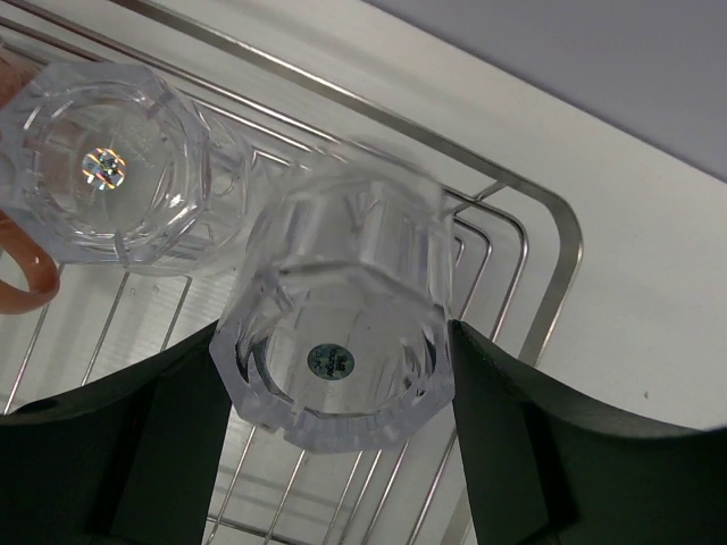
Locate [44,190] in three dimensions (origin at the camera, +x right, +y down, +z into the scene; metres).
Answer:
(-0.100, -0.027, 0.139)

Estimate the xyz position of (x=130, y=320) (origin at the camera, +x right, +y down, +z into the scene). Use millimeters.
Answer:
(-133, 26, 254)

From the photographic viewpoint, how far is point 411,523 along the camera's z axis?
0.283 m

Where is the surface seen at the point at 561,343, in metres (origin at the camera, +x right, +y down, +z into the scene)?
(0.128, 0.043, 0.283)

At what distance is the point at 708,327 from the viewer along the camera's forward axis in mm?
292

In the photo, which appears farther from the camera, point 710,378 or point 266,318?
point 710,378

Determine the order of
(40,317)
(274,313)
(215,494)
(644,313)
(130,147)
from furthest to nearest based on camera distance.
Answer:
(644,313), (215,494), (40,317), (130,147), (274,313)

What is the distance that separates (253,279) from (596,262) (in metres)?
0.243

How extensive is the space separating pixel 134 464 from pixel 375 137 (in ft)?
0.720

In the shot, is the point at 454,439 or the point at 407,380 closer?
the point at 407,380

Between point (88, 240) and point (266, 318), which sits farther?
point (88, 240)

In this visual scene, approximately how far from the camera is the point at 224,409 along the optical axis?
132 mm

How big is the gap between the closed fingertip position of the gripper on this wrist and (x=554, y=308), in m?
0.079

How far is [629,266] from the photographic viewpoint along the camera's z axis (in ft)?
0.929

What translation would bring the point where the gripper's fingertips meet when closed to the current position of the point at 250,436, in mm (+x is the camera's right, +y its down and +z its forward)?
(-60, 77, 112)

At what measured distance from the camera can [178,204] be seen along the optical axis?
0.478ft

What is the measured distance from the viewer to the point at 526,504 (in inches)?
3.04

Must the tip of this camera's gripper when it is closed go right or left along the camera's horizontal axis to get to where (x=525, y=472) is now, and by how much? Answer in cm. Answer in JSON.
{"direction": "right", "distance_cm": 3.5}

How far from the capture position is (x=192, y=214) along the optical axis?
0.484ft

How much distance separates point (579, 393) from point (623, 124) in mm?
250

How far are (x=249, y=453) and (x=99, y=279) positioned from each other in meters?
0.134

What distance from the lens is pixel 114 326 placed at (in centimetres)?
25.3

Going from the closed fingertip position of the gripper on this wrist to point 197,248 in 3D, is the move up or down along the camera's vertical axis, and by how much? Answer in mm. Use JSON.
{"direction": "up", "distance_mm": 28}

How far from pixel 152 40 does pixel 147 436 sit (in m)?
0.237

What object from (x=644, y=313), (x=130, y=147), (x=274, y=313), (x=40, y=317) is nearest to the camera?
(x=274, y=313)

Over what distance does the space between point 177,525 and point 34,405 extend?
0.043m

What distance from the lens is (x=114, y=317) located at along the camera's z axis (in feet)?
0.830
